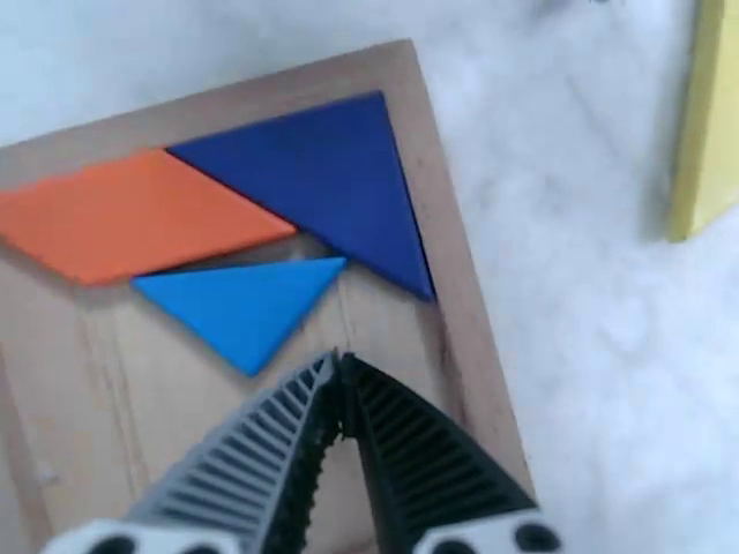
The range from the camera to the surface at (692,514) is 12.9 cm.
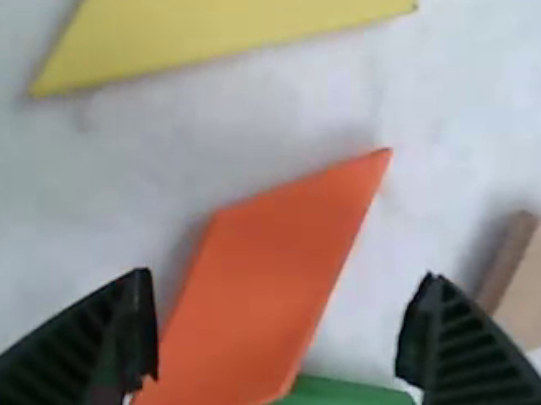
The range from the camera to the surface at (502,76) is 14.1 cm.
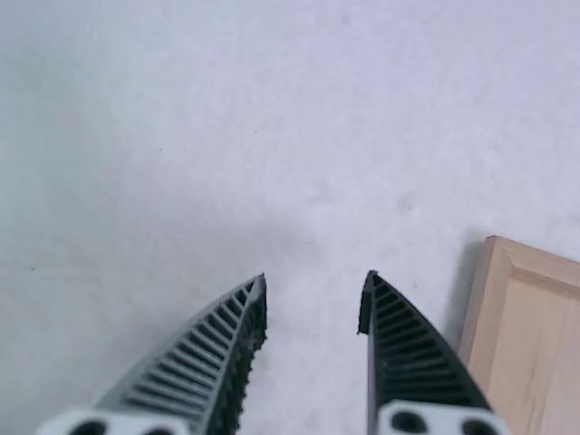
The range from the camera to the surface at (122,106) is 16.7 cm.
